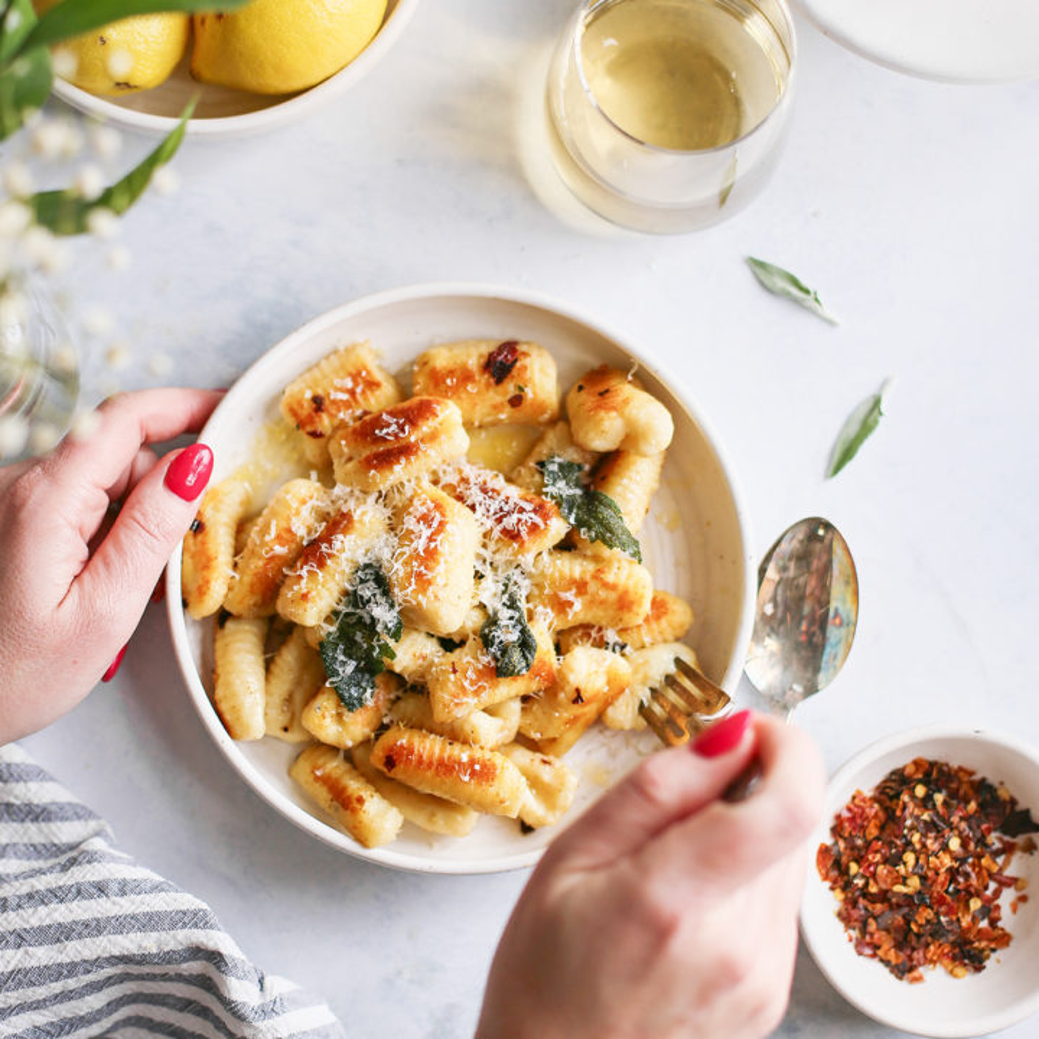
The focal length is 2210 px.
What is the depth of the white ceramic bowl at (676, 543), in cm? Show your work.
Edge pixels: (459, 283), (459, 875)
Physical size ≈ 20.2 cm
Apparent size = 875 − 283 = 592 px
Distance = focal length × physical size / apparent size = 2210 × 20.2 / 592 = 75.4 cm
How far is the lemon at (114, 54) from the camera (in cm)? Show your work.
Edge pixels: (54, 61), (188, 37)
Physical size ≈ 4.4 cm
Apparent size = √((188 − 54)² + (61 − 37)²) = 136 px
Distance = focal length × physical size / apparent size = 2210 × 4.4 / 136 = 71.5 cm
